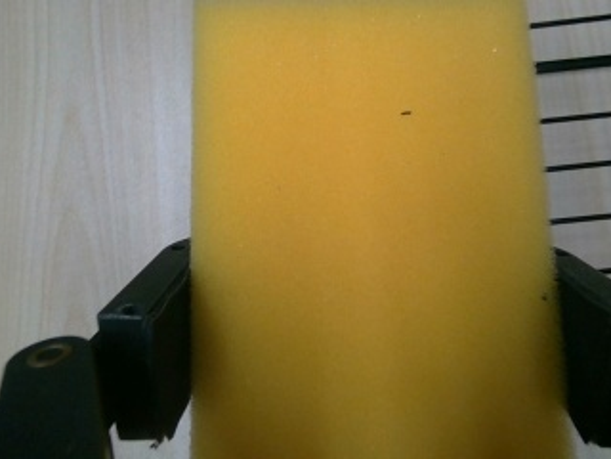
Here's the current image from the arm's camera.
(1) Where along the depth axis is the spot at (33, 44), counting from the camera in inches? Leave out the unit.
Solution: 7.7
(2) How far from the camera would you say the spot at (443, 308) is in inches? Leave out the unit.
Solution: 2.5
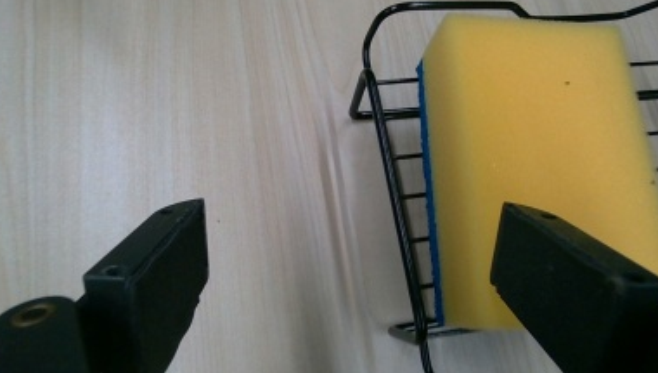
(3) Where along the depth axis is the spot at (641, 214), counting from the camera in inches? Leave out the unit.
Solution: 5.1
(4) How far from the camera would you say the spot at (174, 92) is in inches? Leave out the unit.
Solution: 7.5
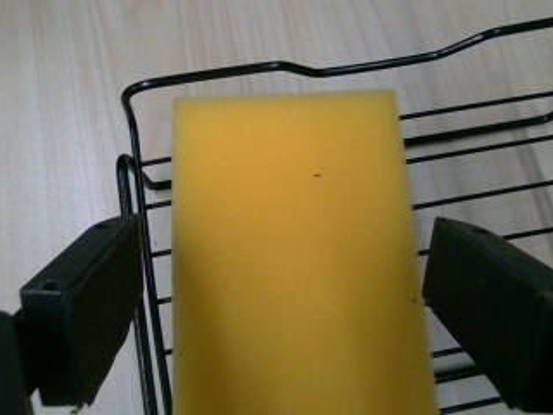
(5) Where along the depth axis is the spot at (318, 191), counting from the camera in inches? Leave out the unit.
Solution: 4.3
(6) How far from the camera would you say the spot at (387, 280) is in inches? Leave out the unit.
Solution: 4.2
